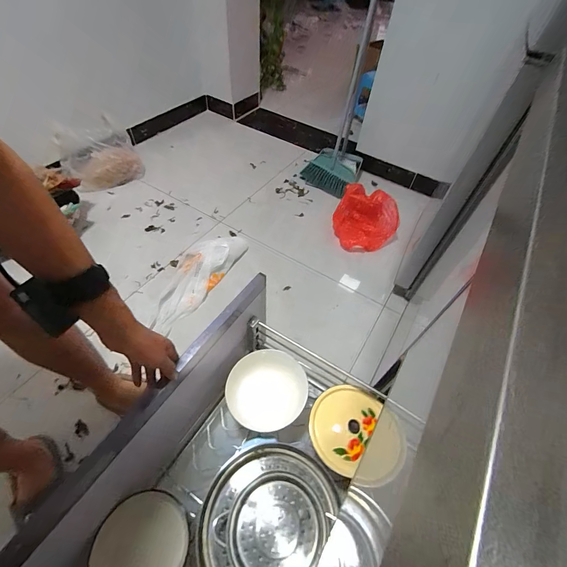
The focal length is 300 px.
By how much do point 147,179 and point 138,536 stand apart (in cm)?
150.7

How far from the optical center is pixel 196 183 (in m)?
1.54

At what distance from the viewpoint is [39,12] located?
1.21 metres

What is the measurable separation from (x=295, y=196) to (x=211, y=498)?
4.240 feet

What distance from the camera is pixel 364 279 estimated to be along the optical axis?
1.22 meters

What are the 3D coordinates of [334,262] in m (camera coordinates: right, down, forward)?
(0.218, -0.087, 1.282)

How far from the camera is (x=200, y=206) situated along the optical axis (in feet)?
4.61

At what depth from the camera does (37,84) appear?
1309mm

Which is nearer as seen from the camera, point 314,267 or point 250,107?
point 314,267

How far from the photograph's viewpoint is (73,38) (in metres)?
1.30

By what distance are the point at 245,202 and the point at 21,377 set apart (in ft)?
3.51

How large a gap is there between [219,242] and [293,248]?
0.31 metres

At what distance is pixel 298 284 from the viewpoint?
118.0 cm

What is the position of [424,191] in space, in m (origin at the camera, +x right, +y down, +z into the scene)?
(0.736, -0.477, 1.568)

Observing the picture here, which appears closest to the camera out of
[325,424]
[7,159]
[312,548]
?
[7,159]

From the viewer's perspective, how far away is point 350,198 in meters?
1.33

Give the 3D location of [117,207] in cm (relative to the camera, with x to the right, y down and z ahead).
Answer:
(-76.8, -35.1, 139.1)

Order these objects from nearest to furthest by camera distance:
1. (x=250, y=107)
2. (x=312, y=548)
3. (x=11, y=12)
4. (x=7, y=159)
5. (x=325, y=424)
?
(x=7, y=159), (x=312, y=548), (x=325, y=424), (x=11, y=12), (x=250, y=107)

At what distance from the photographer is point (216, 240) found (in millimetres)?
1232

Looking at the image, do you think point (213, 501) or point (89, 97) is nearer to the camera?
point (213, 501)

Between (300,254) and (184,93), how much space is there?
1.11m

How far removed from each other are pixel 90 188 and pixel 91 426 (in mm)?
1093
